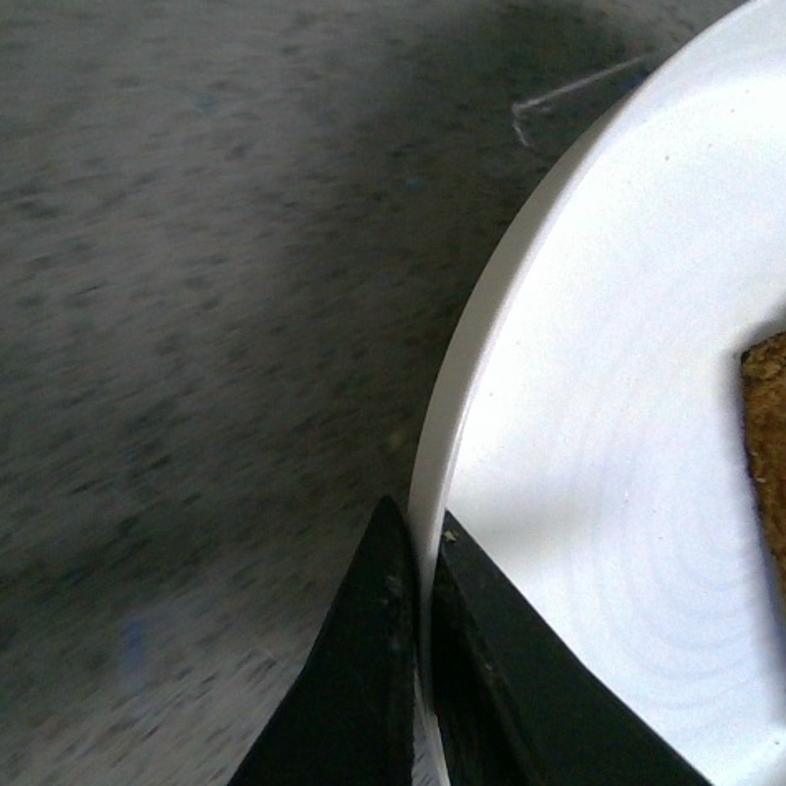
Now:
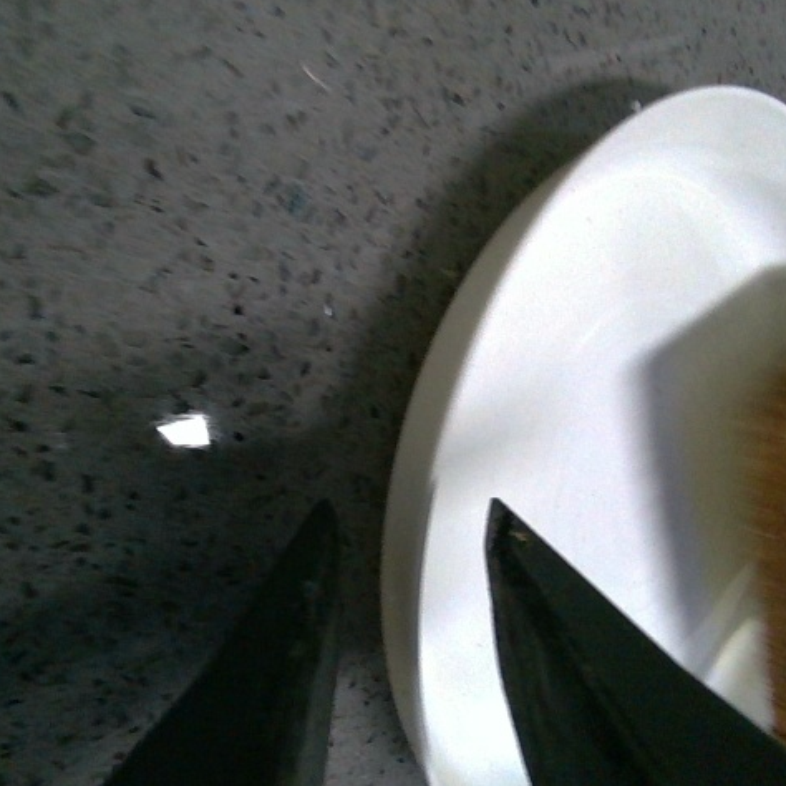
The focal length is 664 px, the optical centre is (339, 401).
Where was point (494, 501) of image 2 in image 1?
on the gripper
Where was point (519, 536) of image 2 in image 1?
on the gripper
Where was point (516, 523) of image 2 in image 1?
on the gripper
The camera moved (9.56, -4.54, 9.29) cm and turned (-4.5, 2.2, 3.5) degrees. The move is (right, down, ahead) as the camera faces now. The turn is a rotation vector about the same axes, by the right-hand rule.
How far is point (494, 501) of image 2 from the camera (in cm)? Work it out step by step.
In image 1: it moves with the camera, so can't triangulate
Depth by eye ≈ 10.0 cm
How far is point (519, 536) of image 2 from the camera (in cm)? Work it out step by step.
In image 1: it moves with the camera, so can't triangulate
Depth by eye ≈ 8.9 cm
